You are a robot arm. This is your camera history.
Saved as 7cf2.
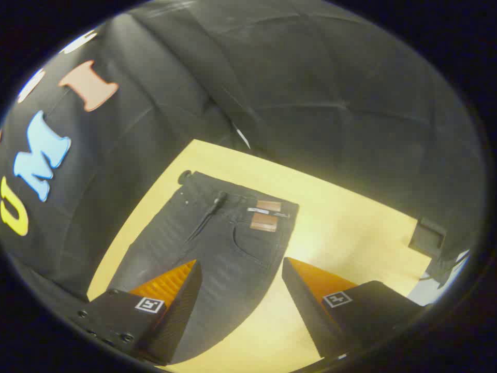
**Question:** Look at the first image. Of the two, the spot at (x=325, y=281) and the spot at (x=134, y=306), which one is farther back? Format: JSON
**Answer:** {"estimate": "spot at (x=325, y=281)"}

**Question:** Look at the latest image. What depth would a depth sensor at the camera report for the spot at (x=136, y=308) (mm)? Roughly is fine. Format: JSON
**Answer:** {"estimate_mm": 45}

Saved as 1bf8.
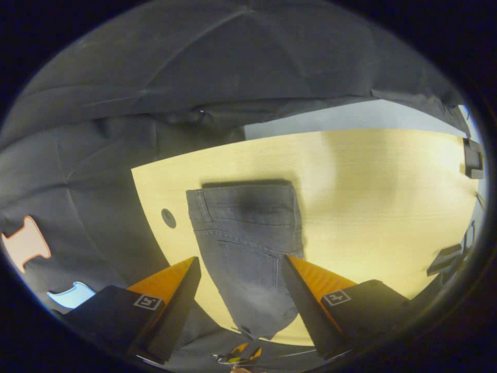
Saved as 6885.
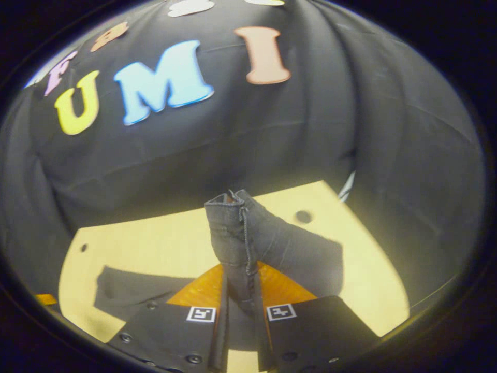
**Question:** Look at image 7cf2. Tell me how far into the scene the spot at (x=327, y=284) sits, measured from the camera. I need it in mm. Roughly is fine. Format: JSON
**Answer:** {"estimate_mm": 82}

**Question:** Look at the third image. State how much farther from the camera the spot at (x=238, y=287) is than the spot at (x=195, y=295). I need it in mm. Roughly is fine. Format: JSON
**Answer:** {"estimate_mm": 26}

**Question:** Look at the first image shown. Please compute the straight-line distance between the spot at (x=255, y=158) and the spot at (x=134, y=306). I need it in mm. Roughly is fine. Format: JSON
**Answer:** {"estimate_mm": 485}

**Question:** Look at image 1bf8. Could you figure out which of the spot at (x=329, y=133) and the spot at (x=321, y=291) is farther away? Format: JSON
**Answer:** {"estimate": "spot at (x=329, y=133)"}

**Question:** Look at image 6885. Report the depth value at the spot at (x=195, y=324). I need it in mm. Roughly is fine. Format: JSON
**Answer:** {"estimate_mm": 48}

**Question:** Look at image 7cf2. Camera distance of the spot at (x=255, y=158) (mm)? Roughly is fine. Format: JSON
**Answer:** {"estimate_mm": 498}

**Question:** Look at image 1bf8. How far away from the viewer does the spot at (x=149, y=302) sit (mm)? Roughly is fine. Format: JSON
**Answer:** {"estimate_mm": 55}

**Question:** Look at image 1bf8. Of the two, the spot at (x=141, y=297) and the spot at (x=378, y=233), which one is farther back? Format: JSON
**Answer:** {"estimate": "spot at (x=378, y=233)"}

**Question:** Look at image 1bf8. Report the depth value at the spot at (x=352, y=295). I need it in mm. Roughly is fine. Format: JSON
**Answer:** {"estimate_mm": 62}

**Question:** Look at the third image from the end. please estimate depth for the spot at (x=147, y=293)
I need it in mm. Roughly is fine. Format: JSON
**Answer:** {"estimate_mm": 67}

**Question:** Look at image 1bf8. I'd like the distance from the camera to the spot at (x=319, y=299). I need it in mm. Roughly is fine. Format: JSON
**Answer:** {"estimate_mm": 69}

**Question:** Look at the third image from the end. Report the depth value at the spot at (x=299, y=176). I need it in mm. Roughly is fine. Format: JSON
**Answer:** {"estimate_mm": 403}

